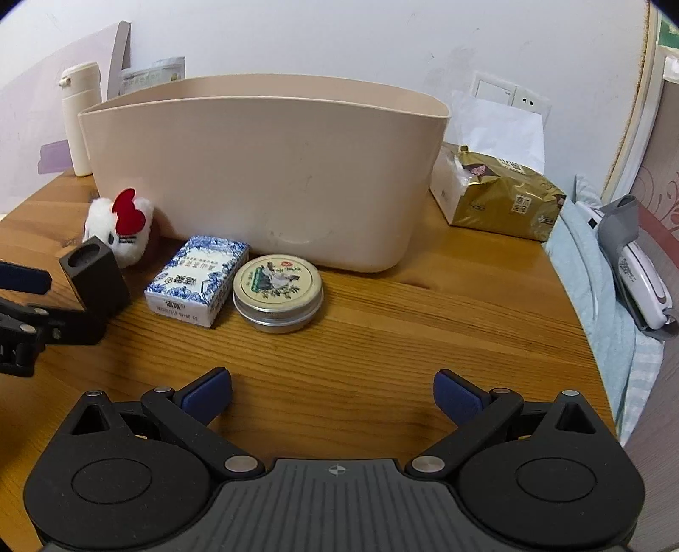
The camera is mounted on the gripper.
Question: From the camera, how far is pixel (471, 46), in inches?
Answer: 16.2

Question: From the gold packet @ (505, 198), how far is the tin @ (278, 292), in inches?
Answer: 9.3

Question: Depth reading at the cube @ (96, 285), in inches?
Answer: 5.9

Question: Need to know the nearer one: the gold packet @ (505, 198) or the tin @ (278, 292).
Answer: tin

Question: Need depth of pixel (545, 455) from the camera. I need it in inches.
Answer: 2.0

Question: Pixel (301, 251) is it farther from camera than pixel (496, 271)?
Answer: No

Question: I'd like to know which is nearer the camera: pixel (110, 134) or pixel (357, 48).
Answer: pixel (110, 134)

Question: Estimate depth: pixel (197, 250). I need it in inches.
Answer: 7.6

